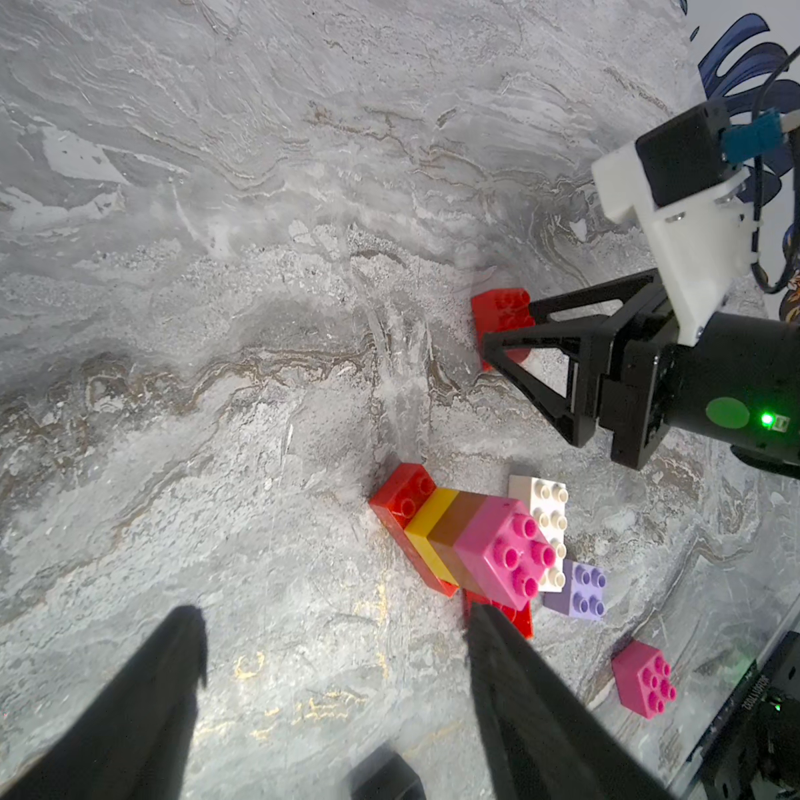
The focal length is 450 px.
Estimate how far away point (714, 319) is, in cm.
22.7
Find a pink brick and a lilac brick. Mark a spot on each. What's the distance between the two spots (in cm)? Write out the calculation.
Pink brick: pixel (643, 671), depth ≈ 31.3 cm
Lilac brick: pixel (577, 601), depth ≈ 28.5 cm
Offset in the image plane ≈ 8.5 cm
Depth offset = 31.3 - 28.5 = 2.8 cm
Total distance = √(offset in the image plane² + depth offset²) = √(8.5² + 2.8²) = 8.9 cm
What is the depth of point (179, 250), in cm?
21.7
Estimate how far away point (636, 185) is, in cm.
20.5
